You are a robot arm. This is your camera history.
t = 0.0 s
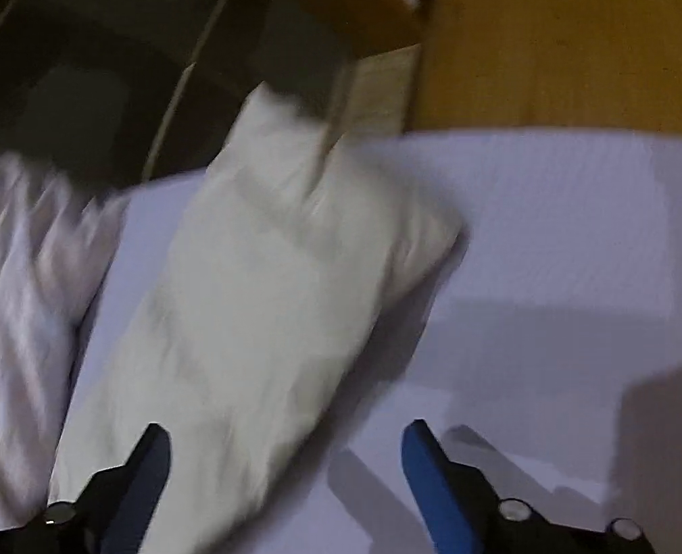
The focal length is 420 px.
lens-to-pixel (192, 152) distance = 92.6 centimeters.
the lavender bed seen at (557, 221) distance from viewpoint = 11.6 centimeters.
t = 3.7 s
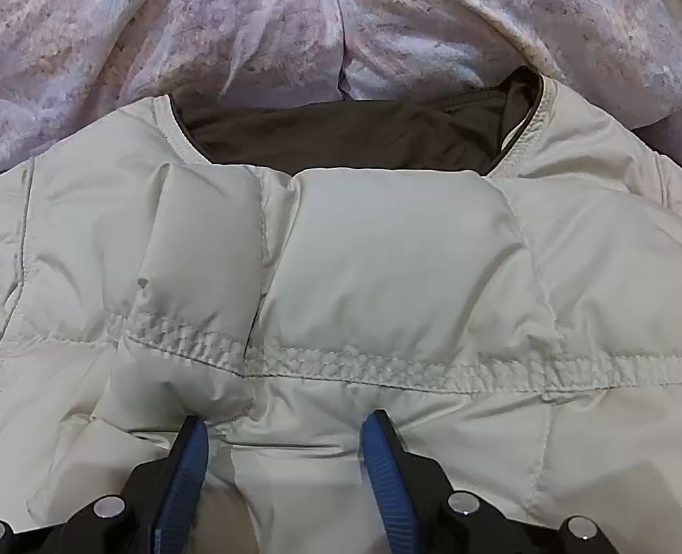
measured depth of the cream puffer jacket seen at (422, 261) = 12.1 centimeters.
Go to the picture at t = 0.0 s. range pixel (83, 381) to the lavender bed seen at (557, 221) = 38.3 centimeters.
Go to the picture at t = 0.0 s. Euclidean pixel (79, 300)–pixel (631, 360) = 43.3 centimeters.
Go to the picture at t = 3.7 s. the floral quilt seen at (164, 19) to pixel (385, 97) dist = 13.8 centimeters.
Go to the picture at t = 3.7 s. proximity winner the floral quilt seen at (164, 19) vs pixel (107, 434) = Pixel (107, 434).
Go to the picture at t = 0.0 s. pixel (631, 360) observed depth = 9.0 centimeters.
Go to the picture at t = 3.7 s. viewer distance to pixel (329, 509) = 9.8 centimeters.
